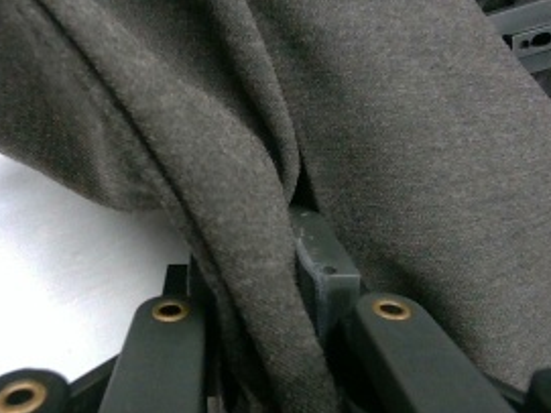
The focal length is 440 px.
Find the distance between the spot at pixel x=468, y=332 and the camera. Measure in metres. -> 0.104m
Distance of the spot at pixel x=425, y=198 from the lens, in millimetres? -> 101mm
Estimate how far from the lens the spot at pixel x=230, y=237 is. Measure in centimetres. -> 6.8cm
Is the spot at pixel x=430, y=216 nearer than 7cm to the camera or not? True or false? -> false
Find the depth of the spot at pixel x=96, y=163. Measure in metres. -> 0.076m
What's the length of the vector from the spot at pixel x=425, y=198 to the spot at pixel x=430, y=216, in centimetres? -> 0.4cm
